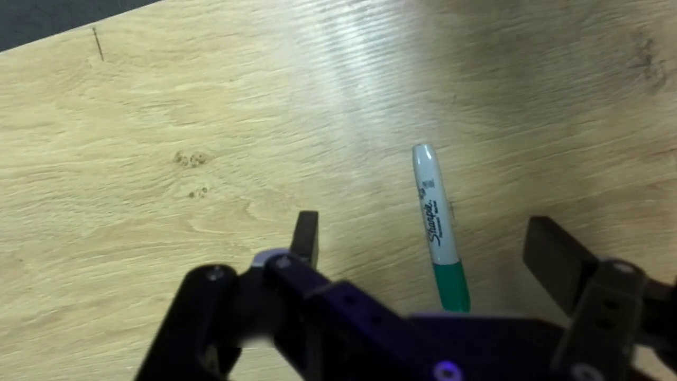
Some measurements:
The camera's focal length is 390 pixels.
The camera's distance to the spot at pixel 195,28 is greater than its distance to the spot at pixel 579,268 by 7 inches.
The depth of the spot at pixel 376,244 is 12 inches.
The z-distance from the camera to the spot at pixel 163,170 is 12 inches.
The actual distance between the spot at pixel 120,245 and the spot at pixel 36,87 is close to 6 inches.
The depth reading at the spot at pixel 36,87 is 12 inches.
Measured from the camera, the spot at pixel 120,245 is 13 inches away.
